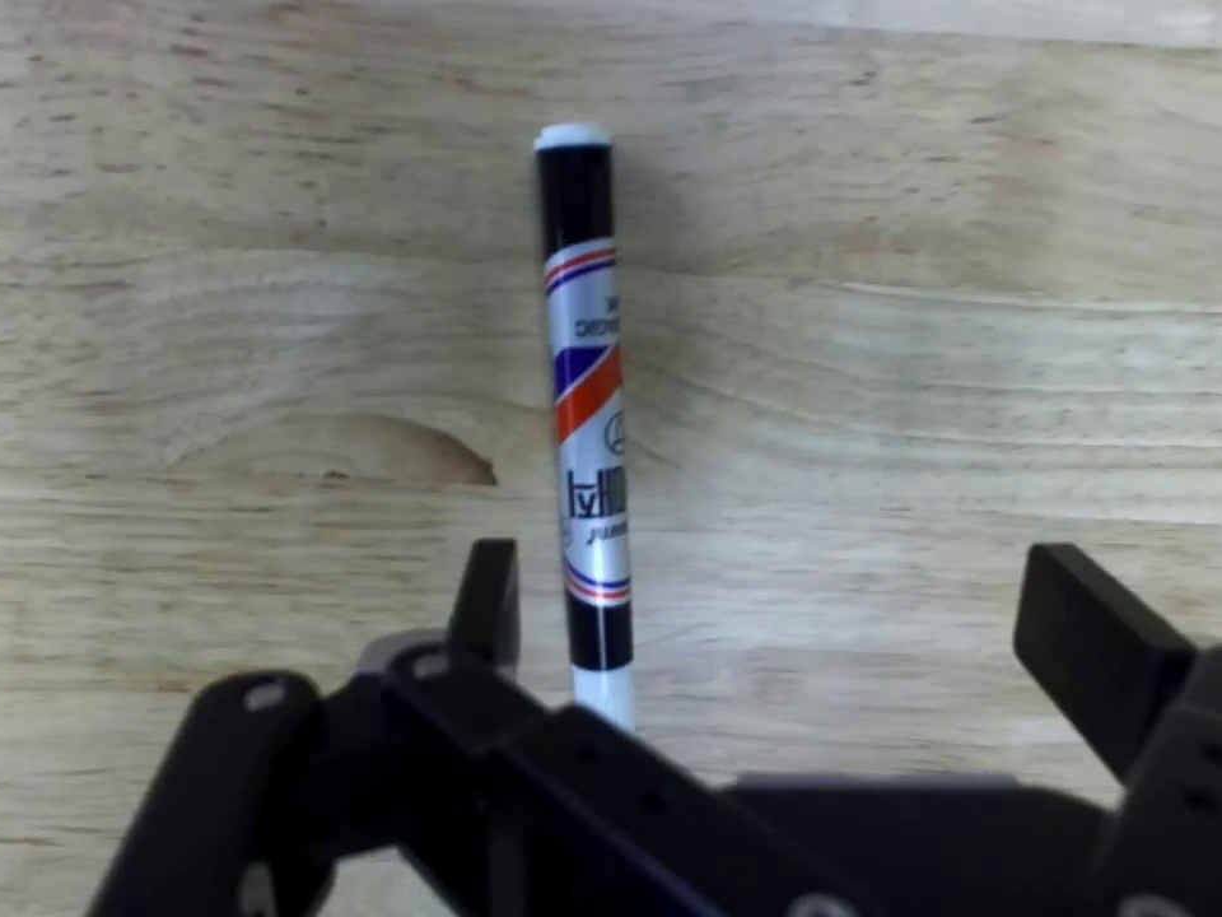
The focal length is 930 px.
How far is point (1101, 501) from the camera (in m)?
0.218
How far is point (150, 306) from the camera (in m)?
0.210
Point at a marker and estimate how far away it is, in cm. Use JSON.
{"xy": [588, 408], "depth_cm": 19.6}
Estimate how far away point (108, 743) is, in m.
0.236
